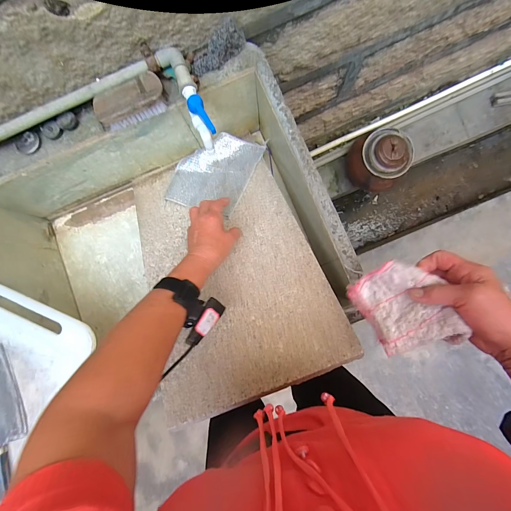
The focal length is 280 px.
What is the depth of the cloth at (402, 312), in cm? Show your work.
Opposite edges: (387, 262), (434, 342)
Actual size across the line of sight: about 11.6 cm
Size in the image = sqrt((434 - 387)^2 + (342 - 262)^2) = 93 px
Depth = focal length * actual size / size in the image = 280 * 11.6 / 93 = 34.9 cm
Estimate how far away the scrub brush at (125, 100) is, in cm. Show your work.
Opposite edges: (96, 118), (163, 88)
Actual size across the line of sight: about 13.3 cm
Size in the image = sqrt((163 - 96)^2 + (118 - 88)^2) = 73 px
Depth = focal length * actual size / size in the image = 280 * 13.3 / 73 = 51.0 cm
